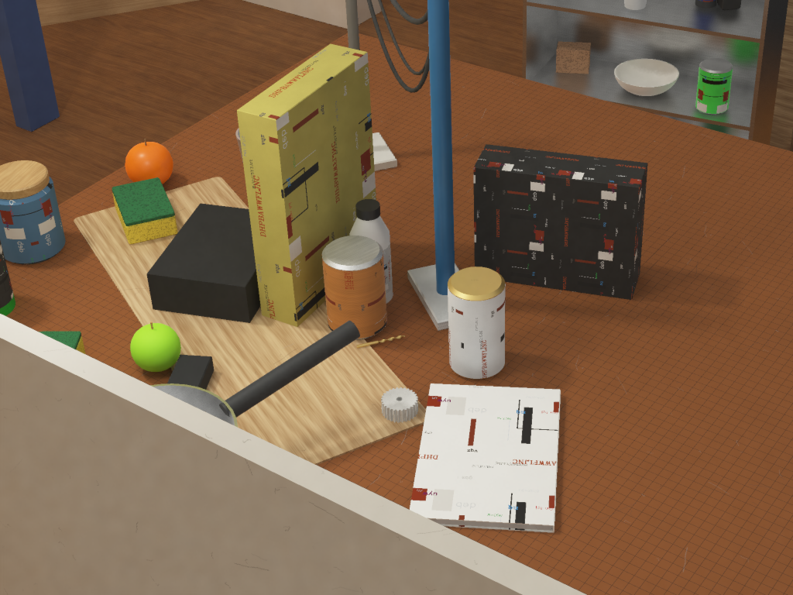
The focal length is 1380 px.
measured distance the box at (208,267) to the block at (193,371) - 0.6 feet
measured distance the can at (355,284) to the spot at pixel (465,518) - 1.1 feet
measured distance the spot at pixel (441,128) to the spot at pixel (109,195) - 2.0 feet
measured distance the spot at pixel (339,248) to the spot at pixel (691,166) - 2.0 feet
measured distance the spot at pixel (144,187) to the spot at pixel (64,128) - 7.6 feet
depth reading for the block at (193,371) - 5.3 feet
